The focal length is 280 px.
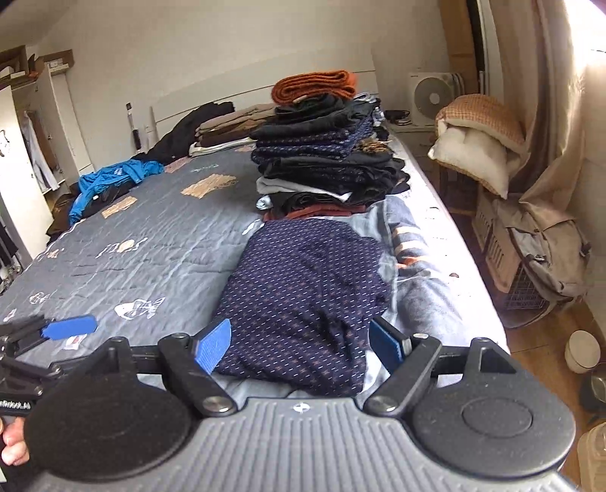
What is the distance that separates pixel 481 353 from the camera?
76 mm

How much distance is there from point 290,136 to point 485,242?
766 mm

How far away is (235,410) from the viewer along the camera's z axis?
5.8 cm

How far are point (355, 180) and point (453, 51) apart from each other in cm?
146.6

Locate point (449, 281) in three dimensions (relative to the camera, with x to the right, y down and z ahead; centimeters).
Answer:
(23.7, 4.1, 40.4)

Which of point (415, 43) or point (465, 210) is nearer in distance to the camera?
point (465, 210)

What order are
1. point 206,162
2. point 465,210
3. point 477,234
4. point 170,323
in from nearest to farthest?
1. point 170,323
2. point 477,234
3. point 465,210
4. point 206,162

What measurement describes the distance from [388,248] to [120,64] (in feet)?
8.654

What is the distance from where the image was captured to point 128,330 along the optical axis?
0.420 metres

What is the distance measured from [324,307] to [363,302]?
4.6cm

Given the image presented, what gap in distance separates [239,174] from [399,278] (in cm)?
79.1

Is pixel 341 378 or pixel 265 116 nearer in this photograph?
pixel 341 378

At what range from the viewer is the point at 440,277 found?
1.224ft

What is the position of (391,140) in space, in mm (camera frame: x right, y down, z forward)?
(404, -518, 1143)

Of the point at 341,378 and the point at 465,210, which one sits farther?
the point at 465,210

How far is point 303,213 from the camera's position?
61.1 cm

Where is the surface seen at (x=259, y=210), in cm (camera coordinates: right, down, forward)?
(-10.3, -11.2, 69.1)

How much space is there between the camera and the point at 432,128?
54.10 inches

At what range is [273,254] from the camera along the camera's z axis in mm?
414

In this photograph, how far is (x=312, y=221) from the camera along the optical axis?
0.466 m

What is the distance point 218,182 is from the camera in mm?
996

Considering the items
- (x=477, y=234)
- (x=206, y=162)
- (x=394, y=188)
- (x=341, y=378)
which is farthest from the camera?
(x=206, y=162)

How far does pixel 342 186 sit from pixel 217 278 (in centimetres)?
32.4
